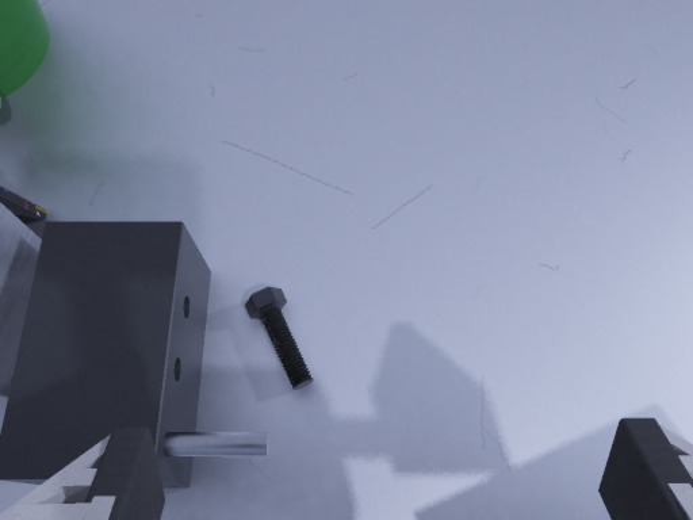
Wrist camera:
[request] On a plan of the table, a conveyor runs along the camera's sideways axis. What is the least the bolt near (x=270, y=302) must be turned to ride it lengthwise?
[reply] 64 deg.
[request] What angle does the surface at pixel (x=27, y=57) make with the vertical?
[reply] 6 deg.
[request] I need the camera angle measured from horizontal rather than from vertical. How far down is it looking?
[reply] 67 deg.
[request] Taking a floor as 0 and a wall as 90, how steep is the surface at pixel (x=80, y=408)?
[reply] 0 deg.
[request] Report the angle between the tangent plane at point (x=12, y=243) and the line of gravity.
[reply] 0 deg.
